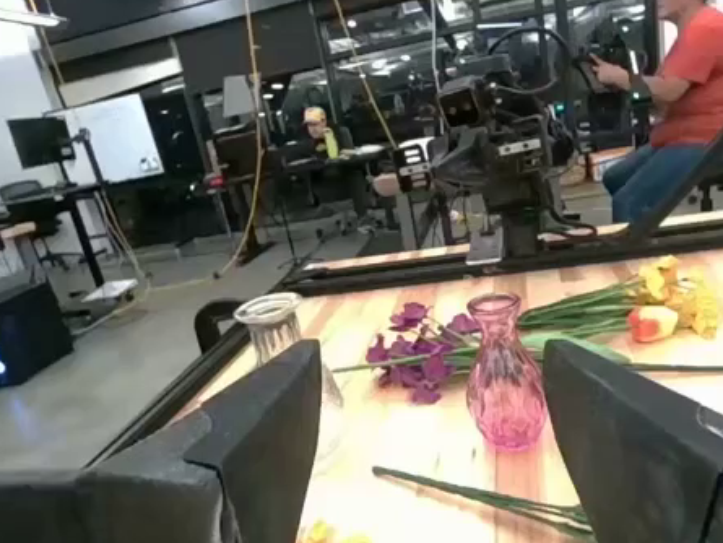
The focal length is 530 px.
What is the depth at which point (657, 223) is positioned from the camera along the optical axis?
0.68 meters

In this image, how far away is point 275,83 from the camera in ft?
15.42

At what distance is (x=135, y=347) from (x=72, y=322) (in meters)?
0.83

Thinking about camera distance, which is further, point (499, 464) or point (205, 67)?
point (205, 67)

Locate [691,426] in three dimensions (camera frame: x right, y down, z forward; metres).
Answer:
(0.043, 0.020, 0.065)

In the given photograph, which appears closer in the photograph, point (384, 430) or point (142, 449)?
point (142, 449)

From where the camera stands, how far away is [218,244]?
5.21 metres

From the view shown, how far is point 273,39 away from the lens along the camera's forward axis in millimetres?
4743

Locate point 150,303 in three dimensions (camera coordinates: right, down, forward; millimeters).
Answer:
(-1719, 258, 4356)

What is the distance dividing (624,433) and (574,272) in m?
0.67

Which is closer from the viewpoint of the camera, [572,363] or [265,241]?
[572,363]

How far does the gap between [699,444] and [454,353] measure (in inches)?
17.11

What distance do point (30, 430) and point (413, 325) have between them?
2.79m

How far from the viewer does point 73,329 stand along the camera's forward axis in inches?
155.83

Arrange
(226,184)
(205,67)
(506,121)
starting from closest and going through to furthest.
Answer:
(506,121)
(226,184)
(205,67)

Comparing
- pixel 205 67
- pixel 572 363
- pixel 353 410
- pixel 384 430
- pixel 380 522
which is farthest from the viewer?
pixel 205 67

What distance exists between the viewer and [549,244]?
75.3cm

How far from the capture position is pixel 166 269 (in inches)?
202.37

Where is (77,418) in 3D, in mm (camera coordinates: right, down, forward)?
(-1423, 737, 2675)

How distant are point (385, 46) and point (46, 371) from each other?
3675mm

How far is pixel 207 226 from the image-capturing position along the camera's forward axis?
5.30m

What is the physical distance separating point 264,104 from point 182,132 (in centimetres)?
96.1

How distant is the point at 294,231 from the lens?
192.20 inches
